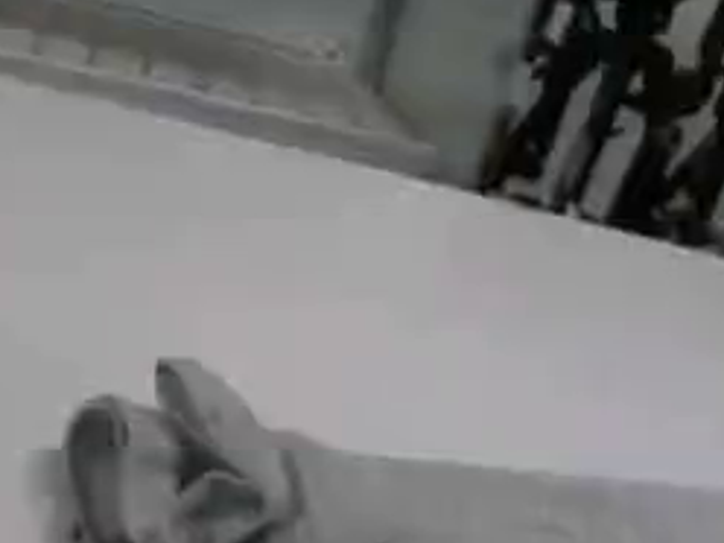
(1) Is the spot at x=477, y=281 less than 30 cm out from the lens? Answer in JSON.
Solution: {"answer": false}
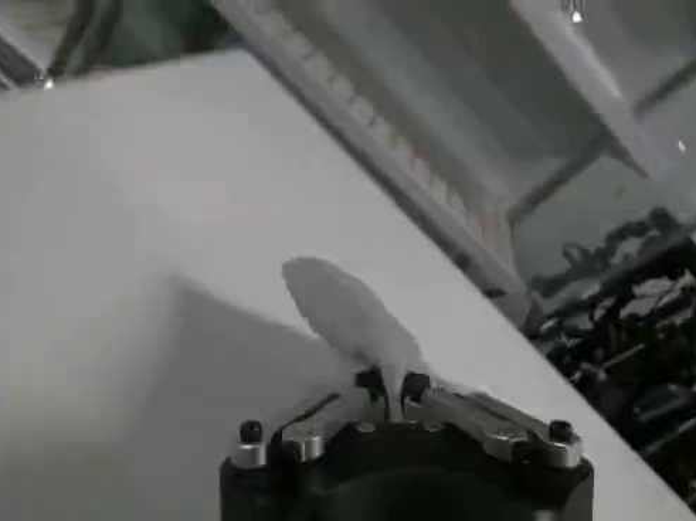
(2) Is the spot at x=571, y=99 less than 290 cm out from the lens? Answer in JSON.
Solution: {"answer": true}
